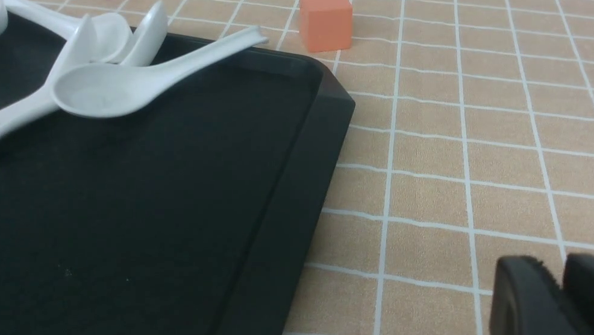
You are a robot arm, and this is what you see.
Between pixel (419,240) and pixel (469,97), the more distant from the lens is pixel (469,97).
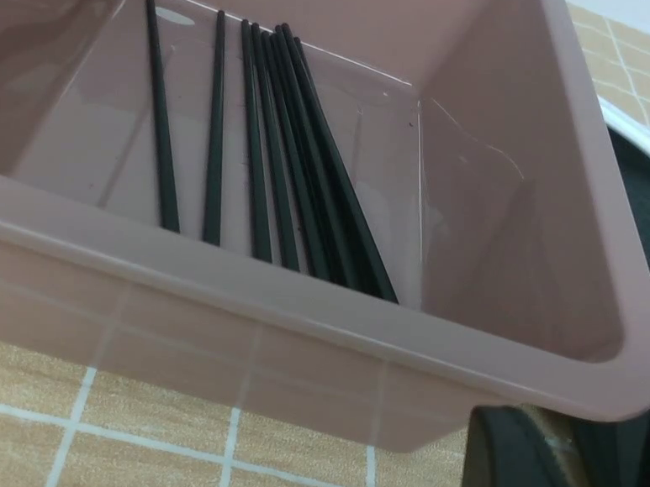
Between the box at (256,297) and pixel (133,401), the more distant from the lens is pixel (133,401).
